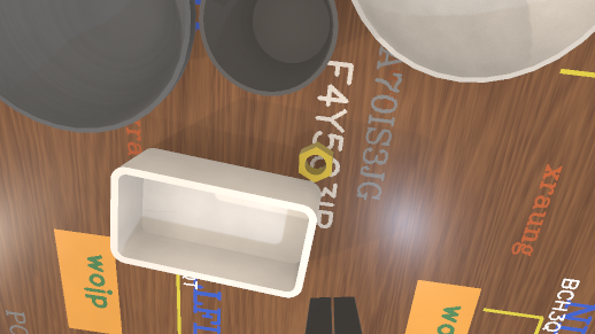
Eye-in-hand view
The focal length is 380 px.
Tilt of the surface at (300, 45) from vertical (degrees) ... 90
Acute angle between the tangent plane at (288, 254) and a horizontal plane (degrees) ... 0
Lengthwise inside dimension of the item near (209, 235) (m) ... 0.14
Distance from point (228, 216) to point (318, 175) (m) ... 0.09
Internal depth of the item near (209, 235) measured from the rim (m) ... 0.04
